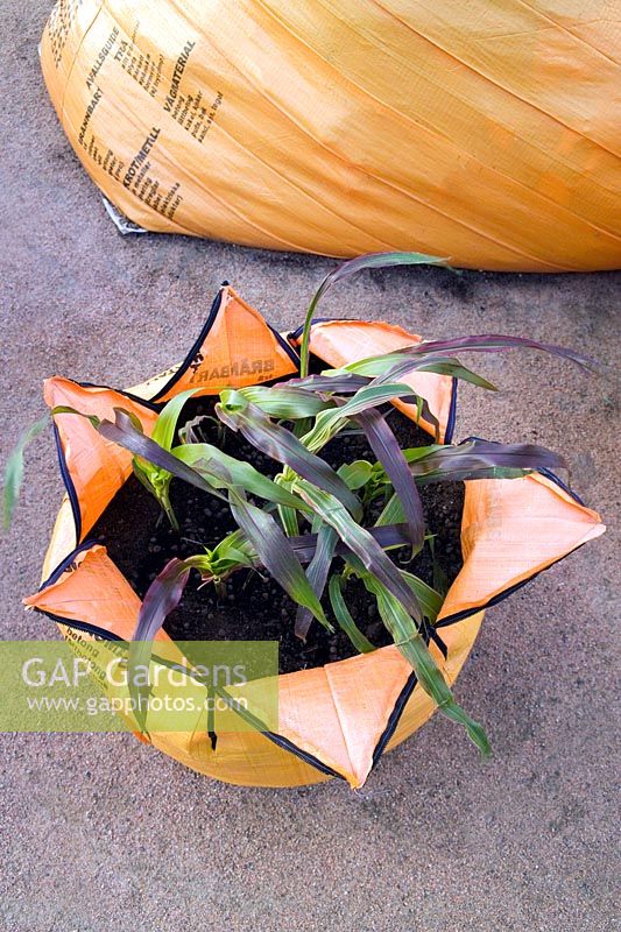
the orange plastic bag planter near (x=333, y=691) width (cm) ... 49
